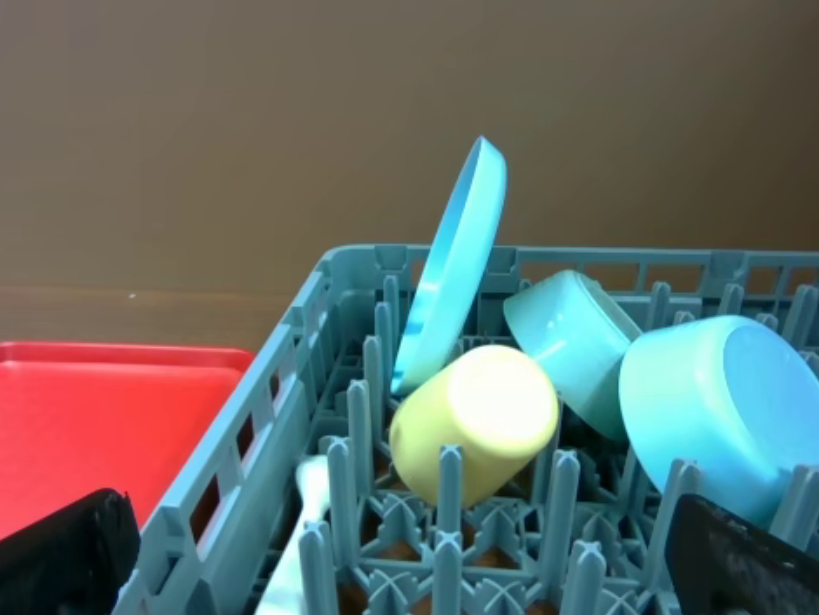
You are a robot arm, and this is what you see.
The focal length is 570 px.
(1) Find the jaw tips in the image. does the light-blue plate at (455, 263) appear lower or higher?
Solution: In the image, the light-blue plate at (455, 263) appears higher than the jaw tips.
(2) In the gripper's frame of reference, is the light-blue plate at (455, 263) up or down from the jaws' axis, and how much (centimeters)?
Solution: The TCP, moving up or down in the gripper frame to center on the light-blue plate at (455, 263), needs to go 4.1 cm down.
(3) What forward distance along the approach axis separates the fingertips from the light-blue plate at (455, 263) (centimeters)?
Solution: 24.1 cm.
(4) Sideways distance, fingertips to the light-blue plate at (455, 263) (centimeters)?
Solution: For the light-blue plate at (455, 263): 3.3 cm to the right.
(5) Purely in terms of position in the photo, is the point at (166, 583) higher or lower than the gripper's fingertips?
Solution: The point at (166, 583) is lower in the photo.
